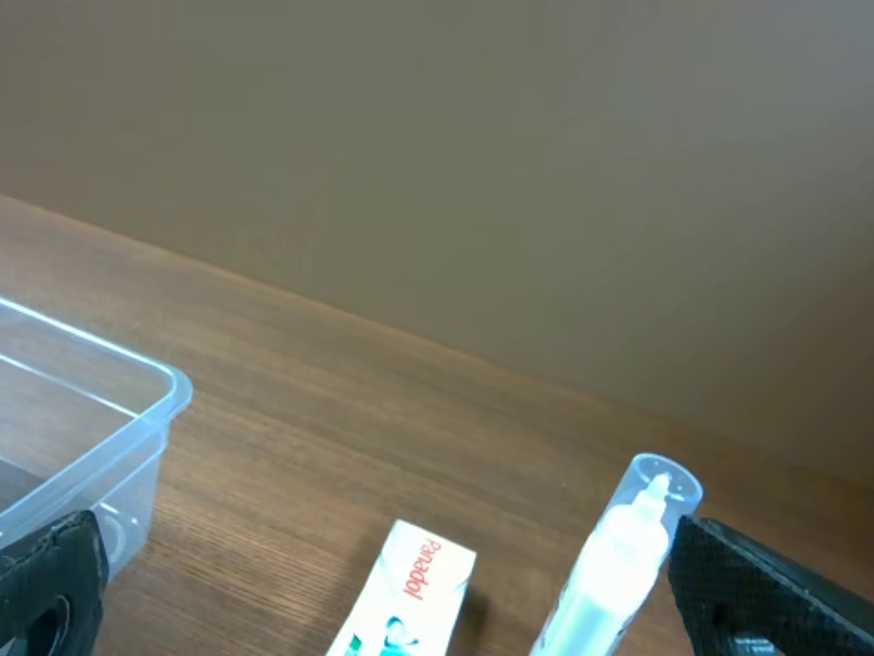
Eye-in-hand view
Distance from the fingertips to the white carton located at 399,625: 213 mm.
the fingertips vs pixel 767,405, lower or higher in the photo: Lower.
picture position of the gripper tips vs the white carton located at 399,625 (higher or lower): Higher.
